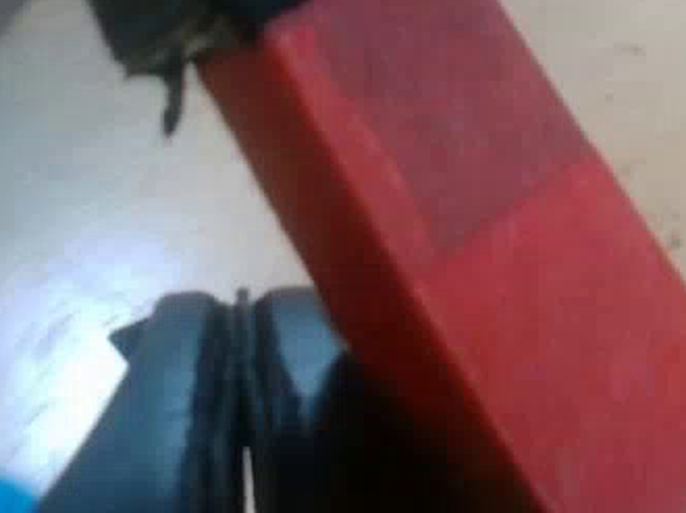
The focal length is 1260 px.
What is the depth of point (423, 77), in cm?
7.6
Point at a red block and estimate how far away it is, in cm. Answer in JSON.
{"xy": [483, 262], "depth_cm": 7.5}
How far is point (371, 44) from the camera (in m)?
0.08
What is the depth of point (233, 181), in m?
0.29
